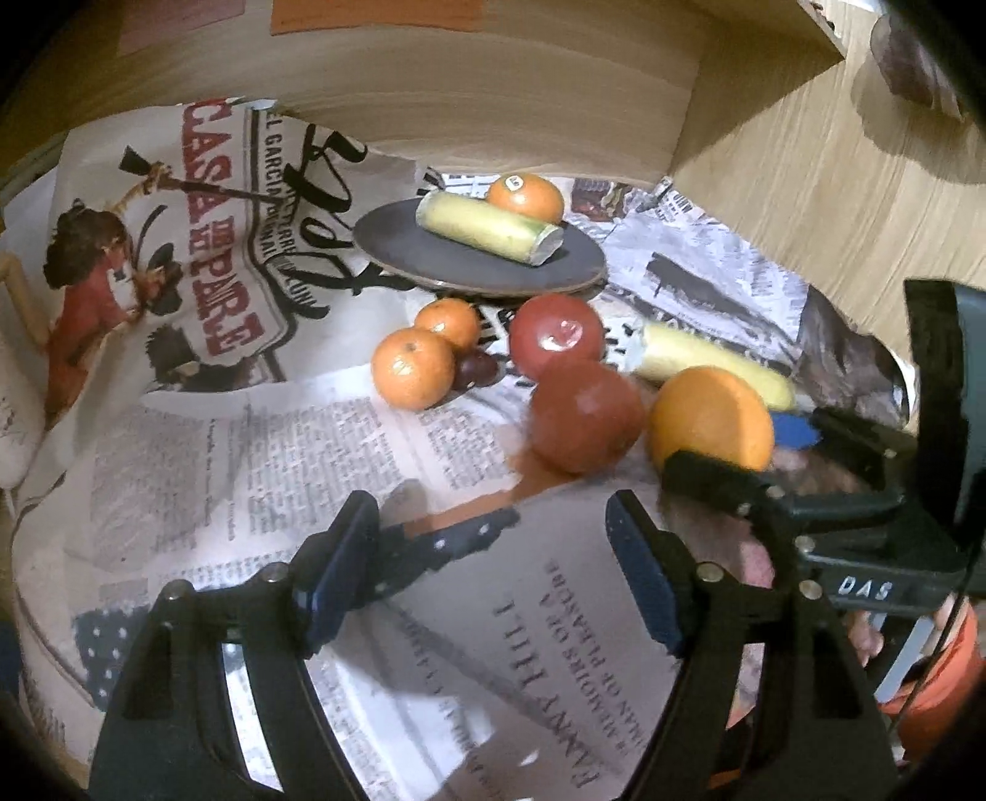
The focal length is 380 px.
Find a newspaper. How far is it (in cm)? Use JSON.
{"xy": [217, 415], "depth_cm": 14.4}
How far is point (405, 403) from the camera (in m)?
0.160
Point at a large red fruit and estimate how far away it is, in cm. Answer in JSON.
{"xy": [586, 413], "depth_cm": 13.4}
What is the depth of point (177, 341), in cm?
17.2
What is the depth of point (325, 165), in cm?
24.7
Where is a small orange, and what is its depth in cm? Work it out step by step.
Pixel: (412, 365)
Endpoints: (371, 369), (455, 369)
Size in the image = 455 - 371 = 84 px
Real size: about 3.6 cm
Distance = focal length * real size / size in the image = 380 * 3.6 / 84 = 16.3 cm
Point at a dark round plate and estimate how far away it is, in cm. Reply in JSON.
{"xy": [388, 235], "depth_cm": 26.6}
